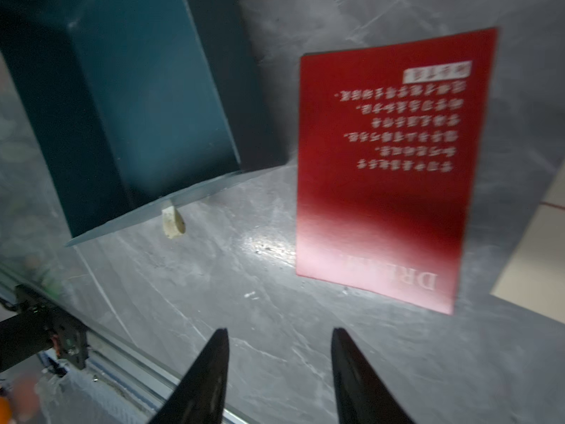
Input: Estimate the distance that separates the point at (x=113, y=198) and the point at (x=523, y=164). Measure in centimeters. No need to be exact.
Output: 30cm.
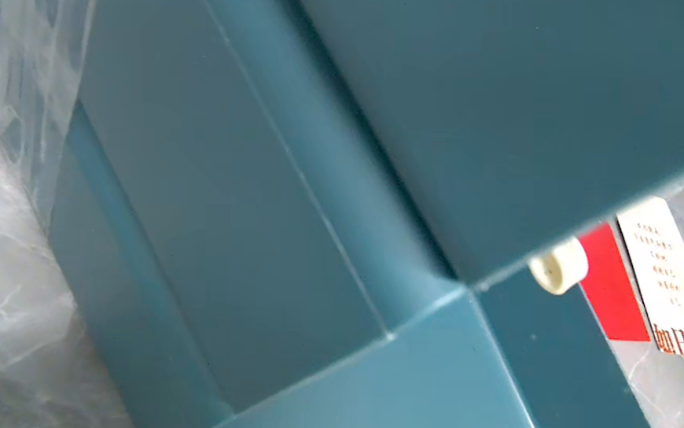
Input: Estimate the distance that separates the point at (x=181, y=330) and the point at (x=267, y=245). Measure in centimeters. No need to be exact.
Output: 5cm.
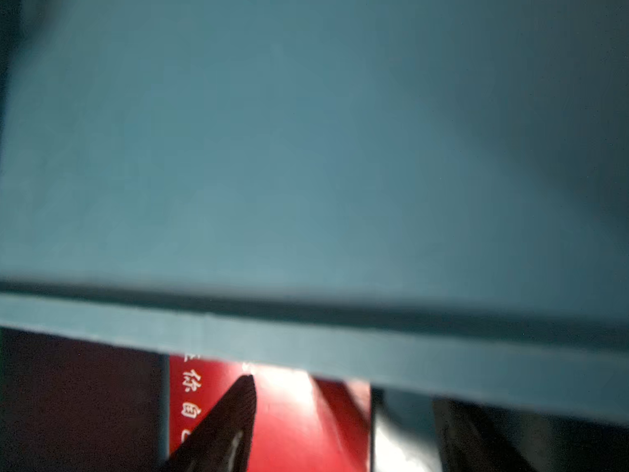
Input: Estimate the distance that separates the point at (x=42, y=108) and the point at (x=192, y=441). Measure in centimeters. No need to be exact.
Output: 8cm.
